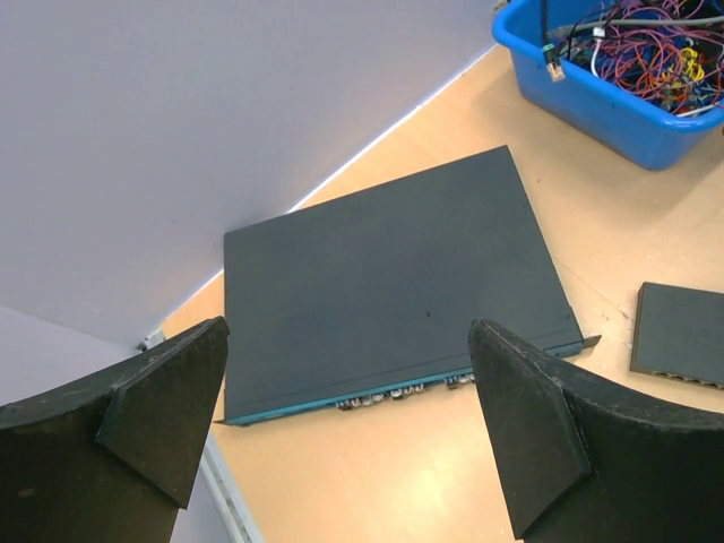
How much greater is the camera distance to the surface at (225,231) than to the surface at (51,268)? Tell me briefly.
That's about 0.133 meters.

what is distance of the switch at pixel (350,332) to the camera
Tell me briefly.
Roughly 0.562 meters from the viewpoint.

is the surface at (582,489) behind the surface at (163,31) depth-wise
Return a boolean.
false

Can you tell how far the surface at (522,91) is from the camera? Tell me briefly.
It's about 0.656 meters away.

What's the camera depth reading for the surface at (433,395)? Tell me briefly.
About 0.540 meters from the camera.

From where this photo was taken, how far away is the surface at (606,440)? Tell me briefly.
Looks like 0.067 meters.

